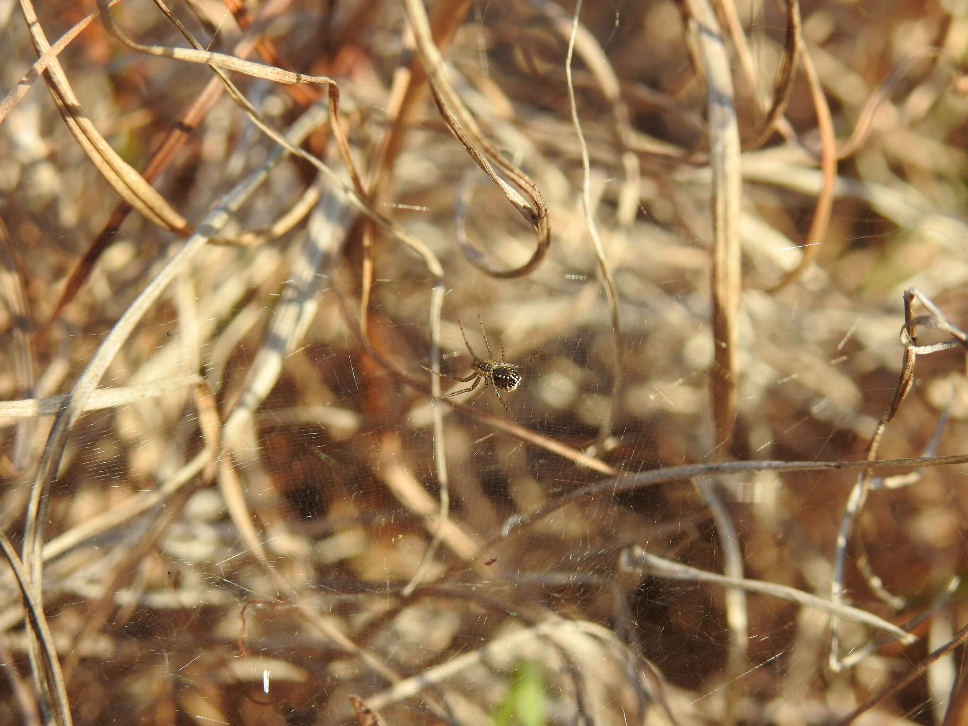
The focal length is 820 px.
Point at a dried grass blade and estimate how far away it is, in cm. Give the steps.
Position in the image: (124, 331)
Endpoints: (23, 559), (314, 107)
Span in pixels = √((314 - 23)² + (559 - 107)²) = 538 px
Actual span ≈ 6.2 cm
Distance from the camera = focal length × actual span / span in pixels = 820 × 6.2 / 538 = 9.4 cm
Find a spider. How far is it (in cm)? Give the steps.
Position in the image: (488, 371)
Endpoints: (421, 366), (522, 378)
Span in pixels = √((522 - 421)² + (378 - 366)²) = 102 px
Actual span ≈ 1.3 cm
Distance from the camera = focal length × actual span / span in pixels = 820 × 1.3 / 102 = 10.5 cm
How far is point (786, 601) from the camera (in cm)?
10.4
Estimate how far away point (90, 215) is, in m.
0.131
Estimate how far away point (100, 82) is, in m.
0.138
